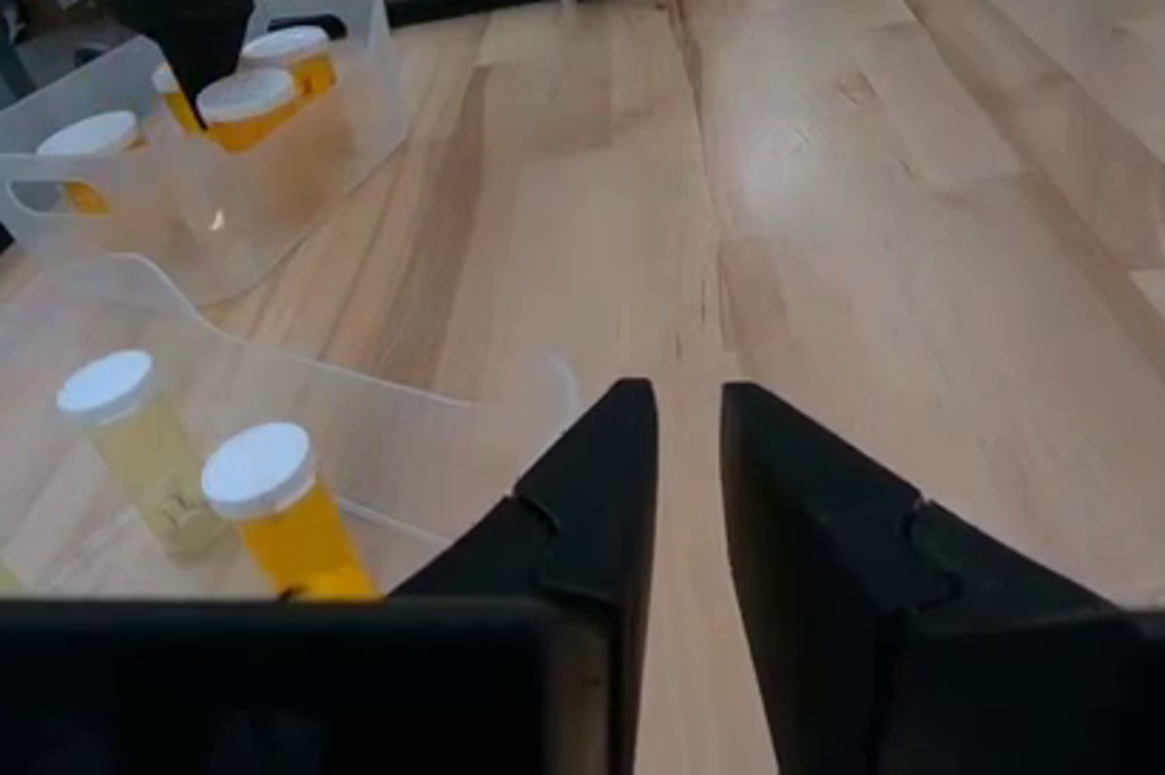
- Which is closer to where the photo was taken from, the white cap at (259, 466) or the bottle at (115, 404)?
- Between the white cap at (259, 466) and the bottle at (115, 404), the one more in the foreground is the white cap.
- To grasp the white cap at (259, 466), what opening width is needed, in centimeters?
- The real-world width of the white cap at (259, 466) is close to 3cm.
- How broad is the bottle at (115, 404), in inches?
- Side to side, the width of the bottle at (115, 404) is about 1in.
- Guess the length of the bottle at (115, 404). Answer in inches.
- Measured end to end, the bottle at (115, 404) is approximately 3in.
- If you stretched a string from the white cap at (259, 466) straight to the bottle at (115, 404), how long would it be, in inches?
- From the white cap at (259, 466) to the bottle at (115, 404) it is 3in.
